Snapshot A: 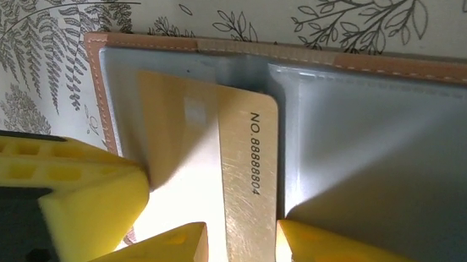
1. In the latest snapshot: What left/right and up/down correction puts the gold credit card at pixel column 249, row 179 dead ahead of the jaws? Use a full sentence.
Pointing the fingers straight at the gold credit card at pixel column 249, row 179 calls for a shift of 2 mm right and 12 mm up.
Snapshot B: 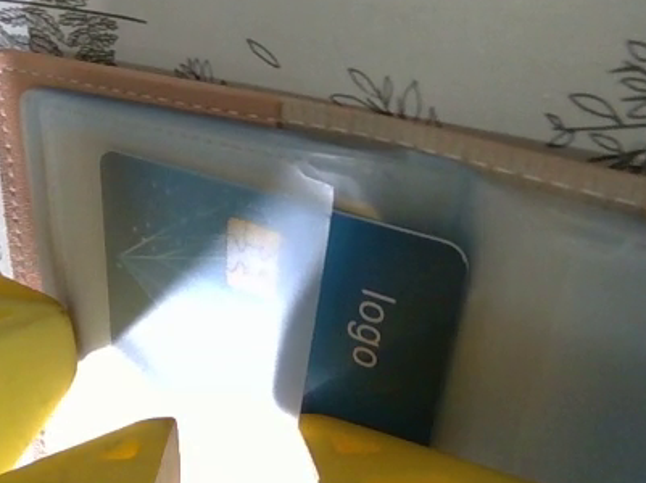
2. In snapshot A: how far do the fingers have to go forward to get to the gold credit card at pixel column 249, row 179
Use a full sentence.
Along where the gripper points, the separation between its tips and the gold credit card at pixel column 249, row 179 is 10 mm.
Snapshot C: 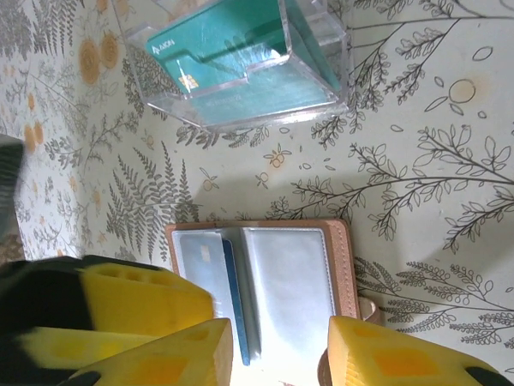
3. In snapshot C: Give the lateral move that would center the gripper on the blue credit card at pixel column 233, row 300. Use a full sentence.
The horizontal offset in the image from the tool tip to the blue credit card at pixel column 233, row 300 is 28 mm left.
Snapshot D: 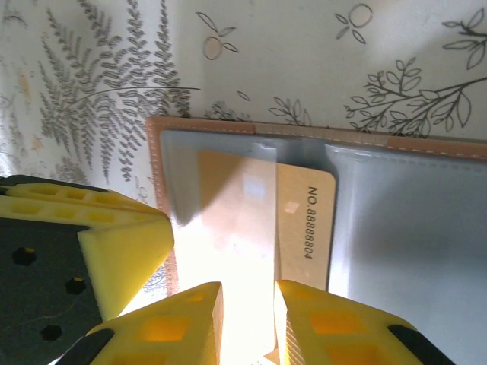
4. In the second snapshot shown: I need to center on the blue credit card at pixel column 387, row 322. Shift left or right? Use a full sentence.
Measured against the claw, the blue credit card at pixel column 387, row 322 lies right.
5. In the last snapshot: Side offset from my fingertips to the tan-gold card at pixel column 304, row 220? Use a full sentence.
To be in line with the tan-gold card at pixel column 304, row 220, the fingertips should slide 19 mm right.
